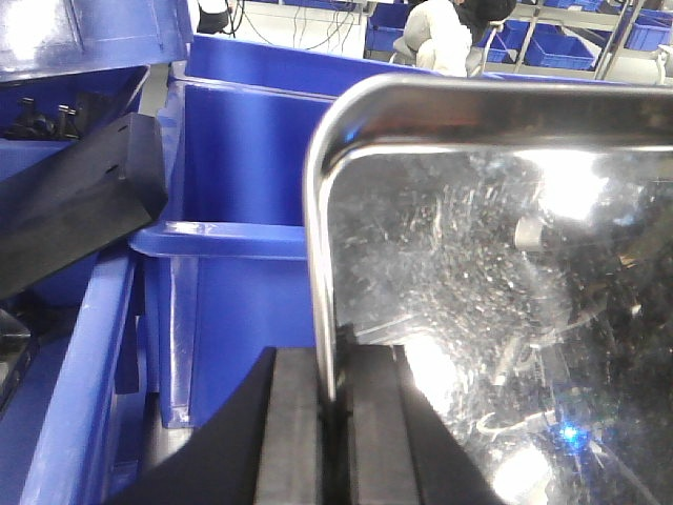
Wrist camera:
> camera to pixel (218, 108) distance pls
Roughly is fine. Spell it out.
Five hundred seventy-nine millimetres.
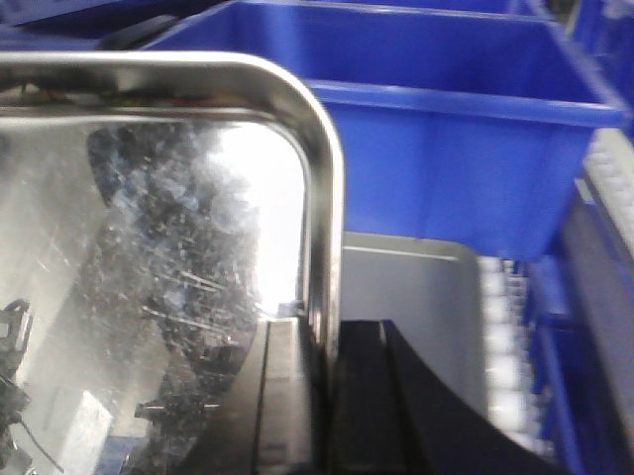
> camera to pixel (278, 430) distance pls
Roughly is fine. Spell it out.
Eighty-two millimetres.
